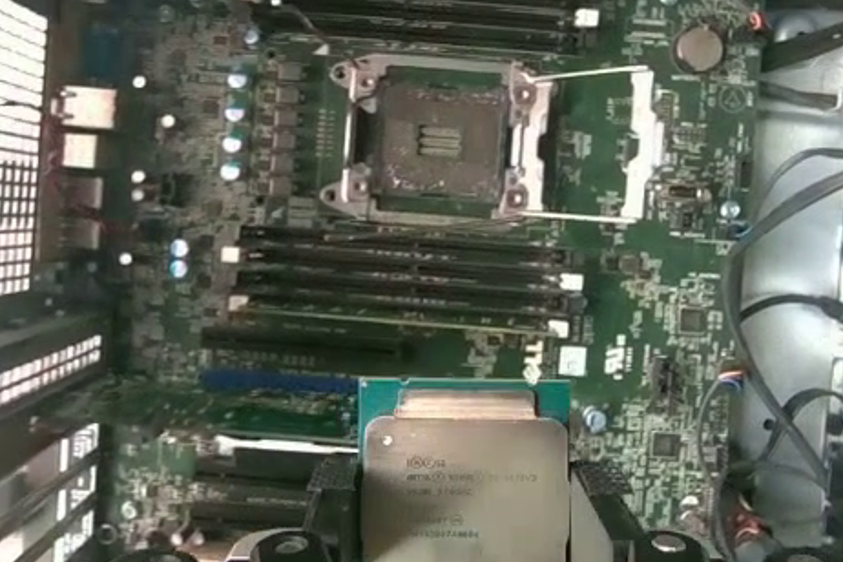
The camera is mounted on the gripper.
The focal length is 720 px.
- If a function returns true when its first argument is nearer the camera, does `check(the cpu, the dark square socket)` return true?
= yes
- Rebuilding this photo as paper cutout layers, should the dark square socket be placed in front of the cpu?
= no
